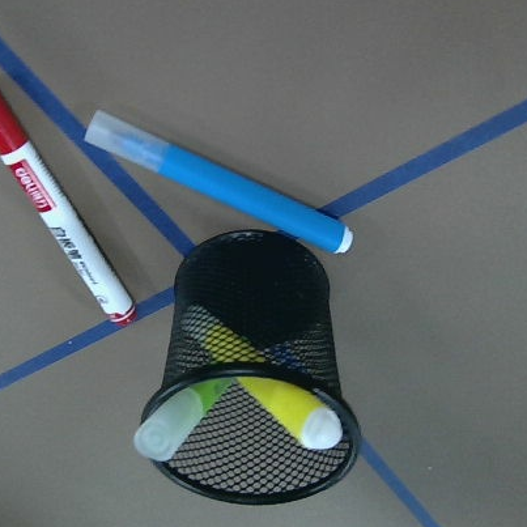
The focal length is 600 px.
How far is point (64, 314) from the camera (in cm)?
34.7
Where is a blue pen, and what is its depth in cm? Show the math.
Position in the image: (117, 136)
Endpoints: (89, 124), (349, 244)
Span in pixels = √((349 − 89)² + (244 − 124)²) = 286 px
Actual span ≈ 13.2 cm
Distance from the camera = focal length × actual span ÷ span in pixels = 600 × 13.2 ÷ 286 = 27.7 cm
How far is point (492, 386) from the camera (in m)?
0.349
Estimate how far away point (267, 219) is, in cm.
28.1
